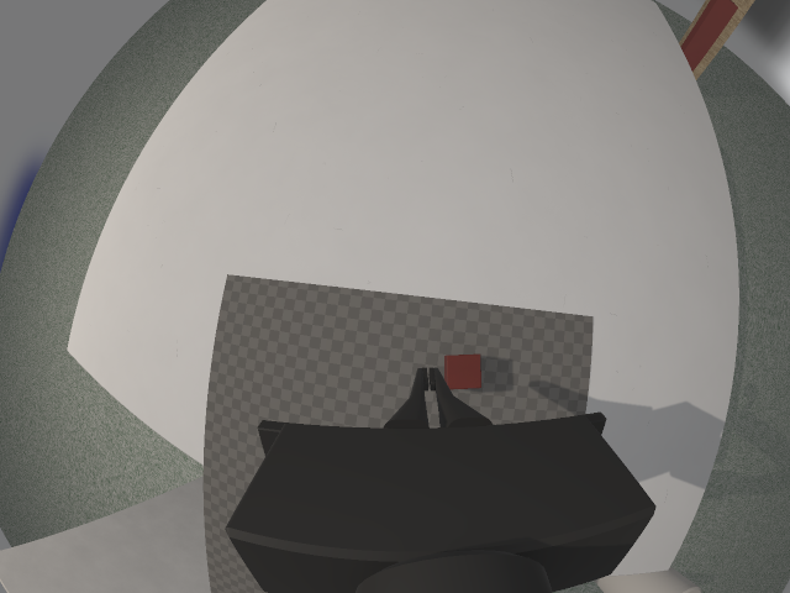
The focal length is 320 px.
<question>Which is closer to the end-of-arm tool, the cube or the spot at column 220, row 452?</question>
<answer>Go with the cube.</answer>
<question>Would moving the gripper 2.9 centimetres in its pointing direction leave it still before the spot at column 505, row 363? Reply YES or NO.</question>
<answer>YES</answer>
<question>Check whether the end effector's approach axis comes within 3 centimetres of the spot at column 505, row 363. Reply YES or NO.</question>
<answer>NO</answer>
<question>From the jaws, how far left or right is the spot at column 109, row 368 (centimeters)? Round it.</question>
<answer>Should be 34 centimetres to the left.</answer>
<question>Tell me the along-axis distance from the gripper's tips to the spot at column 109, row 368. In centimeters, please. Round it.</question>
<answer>Close to 6 centimetres.</answer>
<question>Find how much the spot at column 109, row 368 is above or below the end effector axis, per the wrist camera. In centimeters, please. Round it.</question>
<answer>6 centimetres down relative to the gripper axis.</answer>
